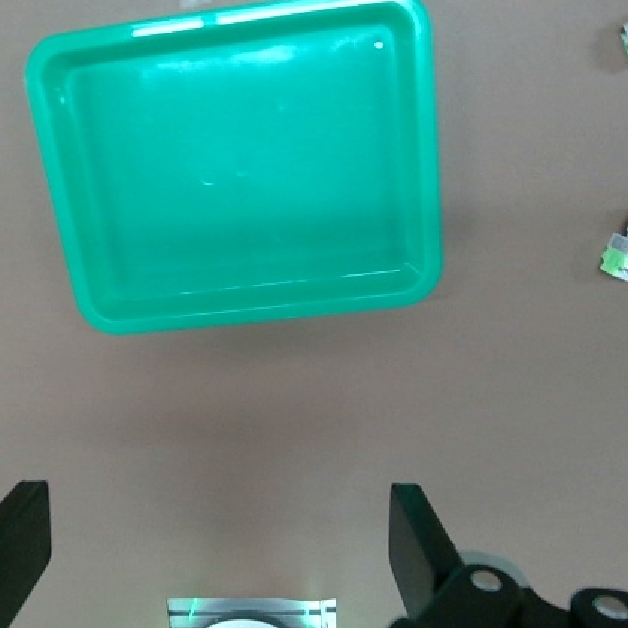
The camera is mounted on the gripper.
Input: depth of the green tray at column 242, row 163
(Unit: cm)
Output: 51.2 cm
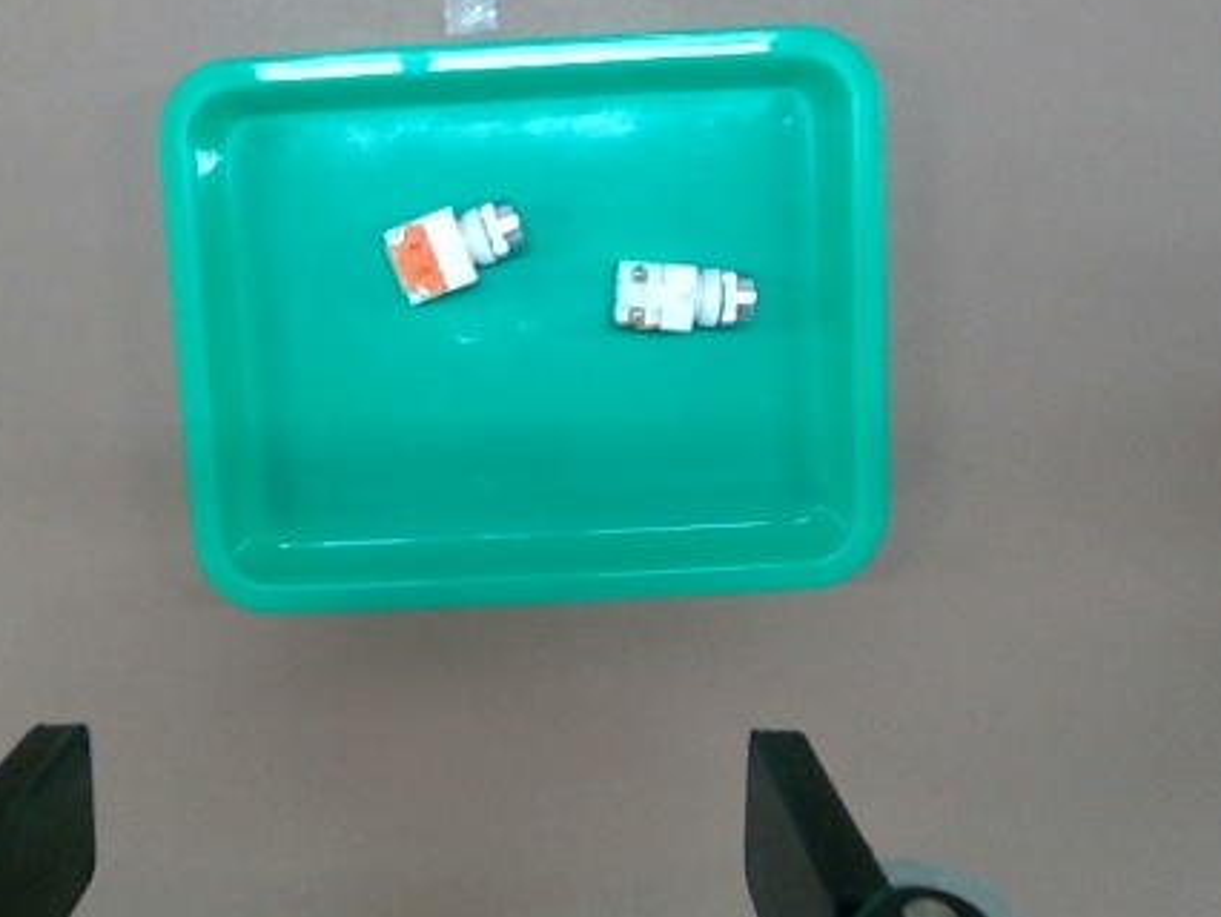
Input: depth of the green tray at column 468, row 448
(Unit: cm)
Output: 55.2 cm
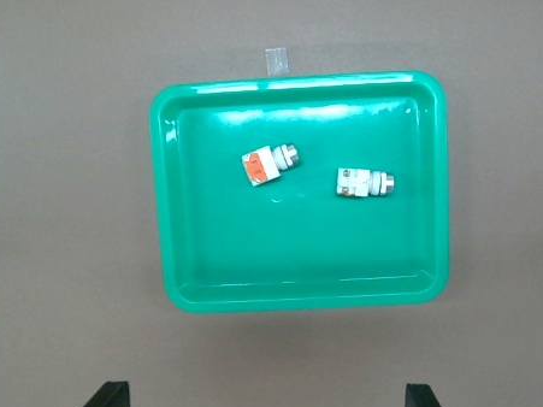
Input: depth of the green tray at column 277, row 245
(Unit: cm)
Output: 56.4 cm
